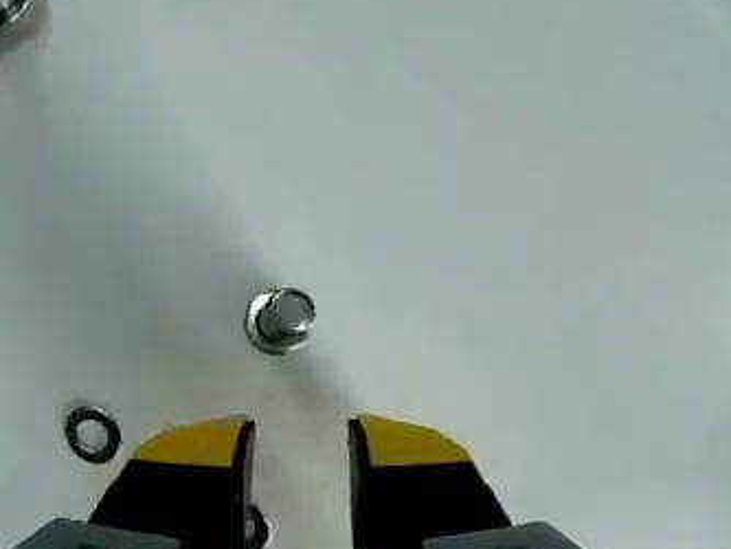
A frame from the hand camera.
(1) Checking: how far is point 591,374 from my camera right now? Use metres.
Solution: 0.167 metres
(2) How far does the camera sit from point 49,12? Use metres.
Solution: 0.133 metres
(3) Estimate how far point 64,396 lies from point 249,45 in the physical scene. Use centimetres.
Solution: 13.9 centimetres
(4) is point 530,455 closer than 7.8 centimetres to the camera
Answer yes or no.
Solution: No
